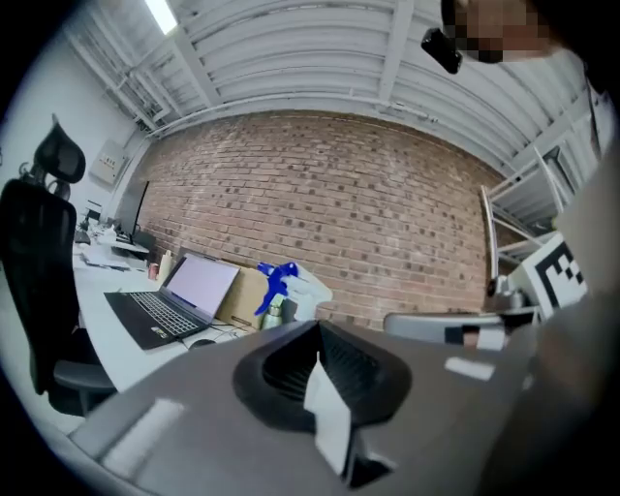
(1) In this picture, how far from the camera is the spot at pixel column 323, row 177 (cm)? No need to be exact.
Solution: I'd estimate 86 centimetres.
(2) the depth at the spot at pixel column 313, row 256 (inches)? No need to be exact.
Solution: Depth: 30 inches.
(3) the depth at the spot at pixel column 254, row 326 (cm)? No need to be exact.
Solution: Somewhere near 48 centimetres.
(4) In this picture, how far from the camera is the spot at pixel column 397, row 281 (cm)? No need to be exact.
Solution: Estimated at 72 centimetres.
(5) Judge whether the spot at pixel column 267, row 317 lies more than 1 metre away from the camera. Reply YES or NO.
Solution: NO
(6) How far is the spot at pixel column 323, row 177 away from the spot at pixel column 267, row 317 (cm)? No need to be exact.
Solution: They're about 82 centimetres apart.
